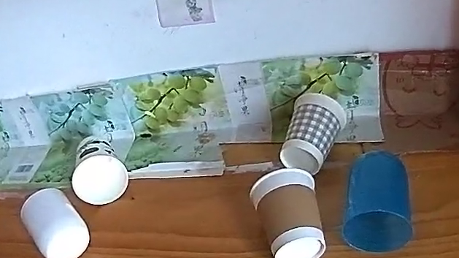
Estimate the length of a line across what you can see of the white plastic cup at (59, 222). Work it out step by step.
True size ≈ 6.5 cm
Endpoints: (33, 241), (77, 210)
Size in the image = √((77 − 33)² + (241 − 210)²) = 54 px
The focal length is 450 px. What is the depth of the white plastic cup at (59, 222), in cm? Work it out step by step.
Distance = focal length × true size / size in the image = 450 × 6.5 / 54 = 54.2 cm
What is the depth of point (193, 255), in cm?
49.2
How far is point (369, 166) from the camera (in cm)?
45.2
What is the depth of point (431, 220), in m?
0.435
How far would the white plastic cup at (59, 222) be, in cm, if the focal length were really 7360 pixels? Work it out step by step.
Distance = focal length × true size / size in the image = 7360 × 6.5 / 54 = 885.9 cm
